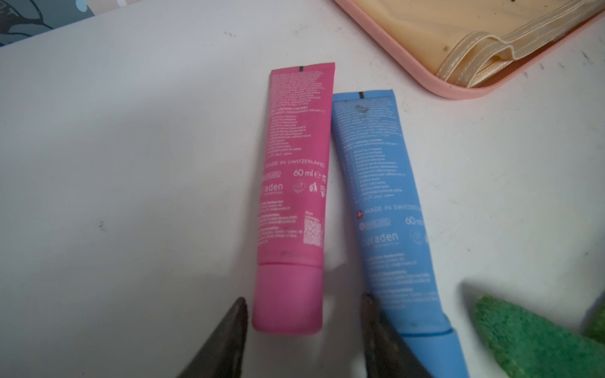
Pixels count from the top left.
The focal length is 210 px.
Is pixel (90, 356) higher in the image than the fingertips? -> No.
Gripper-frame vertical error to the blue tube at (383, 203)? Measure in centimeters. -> It's 3.7 centimeters up in the gripper's frame.
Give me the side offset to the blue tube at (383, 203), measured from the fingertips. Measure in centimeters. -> It comes to 3.8 centimeters to the right.
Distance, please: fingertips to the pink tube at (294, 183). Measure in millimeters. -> Around 52 millimeters, I'd say.
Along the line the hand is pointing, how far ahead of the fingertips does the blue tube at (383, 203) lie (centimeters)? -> Roughly 2.3 centimeters.
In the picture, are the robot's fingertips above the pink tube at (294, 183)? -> No.
